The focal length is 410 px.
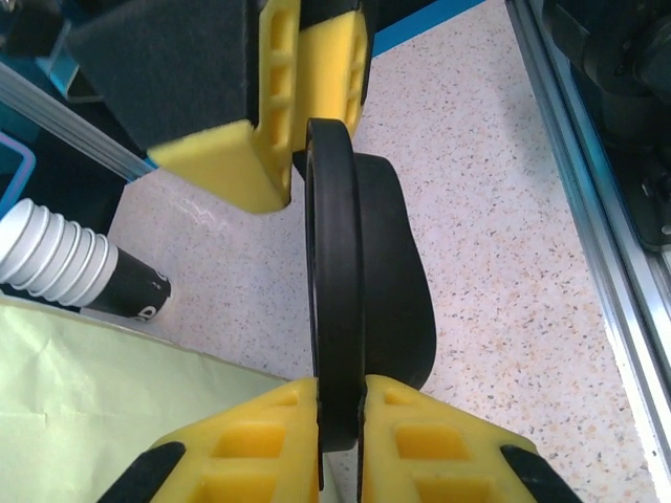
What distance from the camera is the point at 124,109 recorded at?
0.347 feet

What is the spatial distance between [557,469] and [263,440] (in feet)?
0.813

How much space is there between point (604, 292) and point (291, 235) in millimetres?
304

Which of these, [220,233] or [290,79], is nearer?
[290,79]

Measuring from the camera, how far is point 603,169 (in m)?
0.309

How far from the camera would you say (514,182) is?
13.60 inches

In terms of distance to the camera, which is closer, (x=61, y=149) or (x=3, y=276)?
(x=3, y=276)

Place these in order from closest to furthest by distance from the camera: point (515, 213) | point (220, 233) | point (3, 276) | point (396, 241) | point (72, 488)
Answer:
point (396, 241) < point (72, 488) < point (515, 213) < point (3, 276) < point (220, 233)

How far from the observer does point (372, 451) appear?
61mm

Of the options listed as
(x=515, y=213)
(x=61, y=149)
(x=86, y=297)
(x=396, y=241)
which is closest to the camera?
(x=396, y=241)

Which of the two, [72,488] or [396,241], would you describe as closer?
[396,241]

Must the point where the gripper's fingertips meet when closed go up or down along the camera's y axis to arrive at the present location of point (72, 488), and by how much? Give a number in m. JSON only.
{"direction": "down", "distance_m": 0.062}

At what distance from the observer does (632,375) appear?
24.6 centimetres

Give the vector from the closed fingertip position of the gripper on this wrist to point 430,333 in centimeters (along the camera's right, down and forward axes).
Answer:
(2.3, -1.3, 1.1)

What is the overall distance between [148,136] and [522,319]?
274 millimetres

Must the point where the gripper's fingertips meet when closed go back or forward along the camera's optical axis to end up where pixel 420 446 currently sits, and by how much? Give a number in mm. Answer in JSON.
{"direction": "back", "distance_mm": 23}

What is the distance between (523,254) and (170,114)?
0.935 ft

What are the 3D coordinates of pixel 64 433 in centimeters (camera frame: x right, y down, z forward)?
(-11.7, 7.9, 17.4)

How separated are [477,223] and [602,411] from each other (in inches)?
6.42

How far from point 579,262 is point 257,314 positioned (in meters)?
0.304

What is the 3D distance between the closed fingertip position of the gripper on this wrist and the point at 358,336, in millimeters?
27

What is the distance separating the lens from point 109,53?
10.0 centimetres

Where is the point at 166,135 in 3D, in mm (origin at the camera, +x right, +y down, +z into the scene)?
(-44, -30, 105)

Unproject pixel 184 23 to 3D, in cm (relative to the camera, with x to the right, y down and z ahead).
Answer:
(-3.4, -5.1, 9.1)

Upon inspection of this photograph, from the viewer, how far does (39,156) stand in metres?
0.684

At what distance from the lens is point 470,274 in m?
0.330

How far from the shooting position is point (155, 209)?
676mm
